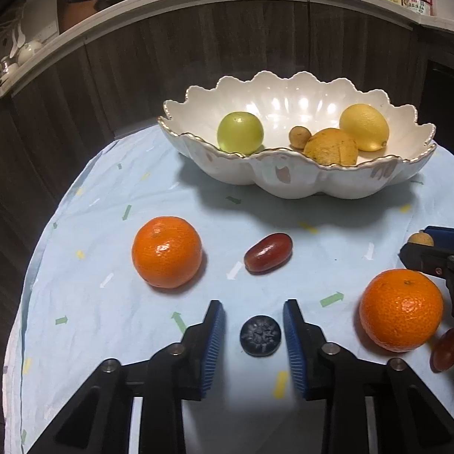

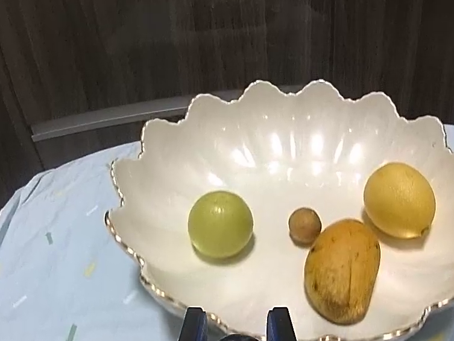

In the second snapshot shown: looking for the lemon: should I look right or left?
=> Right.
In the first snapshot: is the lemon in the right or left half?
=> Right.
